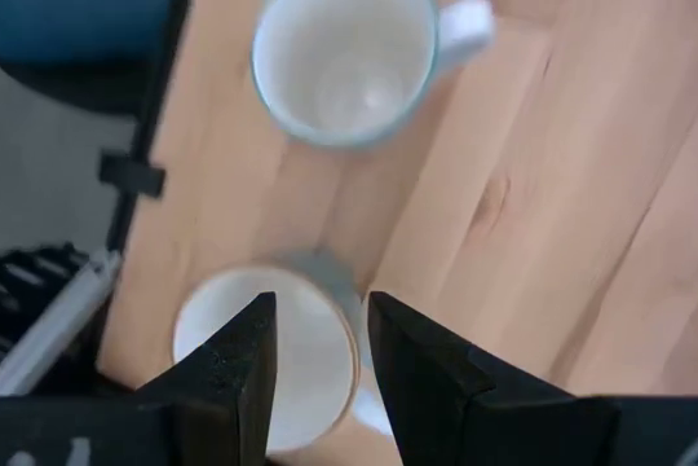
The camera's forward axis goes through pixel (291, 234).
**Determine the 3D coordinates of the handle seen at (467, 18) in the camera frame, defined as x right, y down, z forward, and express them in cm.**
(7.6, -9.1, 17.4)

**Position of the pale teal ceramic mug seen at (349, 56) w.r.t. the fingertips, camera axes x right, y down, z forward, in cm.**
(1.6, -9.6, 7.1)

